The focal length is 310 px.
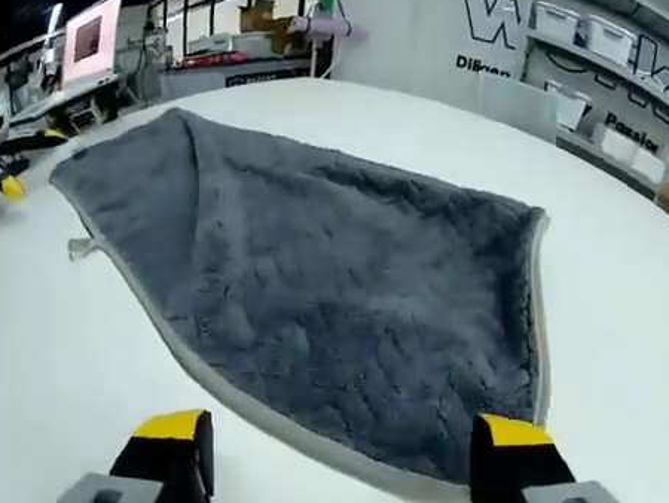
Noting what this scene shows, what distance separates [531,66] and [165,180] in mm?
2436

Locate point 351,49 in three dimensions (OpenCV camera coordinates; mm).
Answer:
(141, -1831, 2409)

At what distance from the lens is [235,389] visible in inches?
5.57

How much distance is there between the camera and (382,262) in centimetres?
22.5

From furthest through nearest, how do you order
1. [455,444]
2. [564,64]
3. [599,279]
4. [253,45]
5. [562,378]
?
1. [253,45]
2. [564,64]
3. [599,279]
4. [562,378]
5. [455,444]

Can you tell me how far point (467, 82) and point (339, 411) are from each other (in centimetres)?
259.2

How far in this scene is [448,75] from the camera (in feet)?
6.91

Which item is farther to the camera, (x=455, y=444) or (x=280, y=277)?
(x=280, y=277)

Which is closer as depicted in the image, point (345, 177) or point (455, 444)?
point (455, 444)

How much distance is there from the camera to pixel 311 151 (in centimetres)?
36.9

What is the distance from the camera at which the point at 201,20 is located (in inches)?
153.62

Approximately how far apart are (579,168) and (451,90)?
201.8 cm

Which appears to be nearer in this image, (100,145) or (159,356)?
(159,356)

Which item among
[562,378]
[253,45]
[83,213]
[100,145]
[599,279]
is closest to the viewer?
[562,378]

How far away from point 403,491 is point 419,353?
0.250 ft

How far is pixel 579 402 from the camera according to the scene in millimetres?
132

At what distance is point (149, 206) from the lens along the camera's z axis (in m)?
0.27

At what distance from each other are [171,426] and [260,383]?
69 mm

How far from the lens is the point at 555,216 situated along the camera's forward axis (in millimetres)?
318

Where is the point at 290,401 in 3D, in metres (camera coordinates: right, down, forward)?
(-0.022, 0.072, 0.138)

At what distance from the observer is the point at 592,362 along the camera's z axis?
0.15m

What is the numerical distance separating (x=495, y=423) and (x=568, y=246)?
0.28 metres

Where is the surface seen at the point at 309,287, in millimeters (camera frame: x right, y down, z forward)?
(-16, 24, 201)
